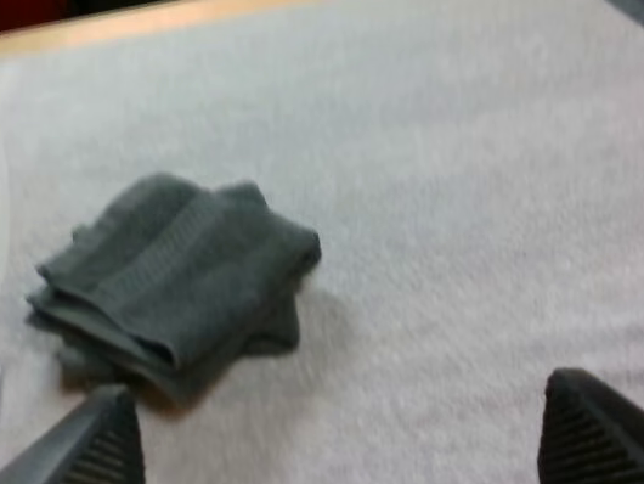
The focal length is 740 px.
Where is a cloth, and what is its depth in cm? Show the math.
Pixel: (180, 279)
Edge pixels: (101, 215), (288, 350)
Size in pixels = √((288 − 101)² + (350 − 215)²) = 231 px
Actual size ≈ 16.2 cm
Depth = focal length × actual size / size in pixels = 740 × 16.2 / 231 = 51.9 cm
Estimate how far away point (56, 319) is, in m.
0.466
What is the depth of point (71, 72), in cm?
73.4
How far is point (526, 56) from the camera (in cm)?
66.1
